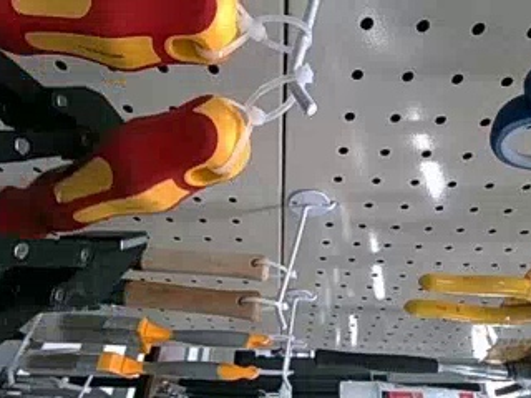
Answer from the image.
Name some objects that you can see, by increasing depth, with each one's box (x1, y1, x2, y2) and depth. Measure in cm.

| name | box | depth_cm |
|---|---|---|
| wooden handled tool | [123, 280, 261, 322] | 23.7 |
| wooden handled tool | [139, 247, 269, 282] | 25.2 |

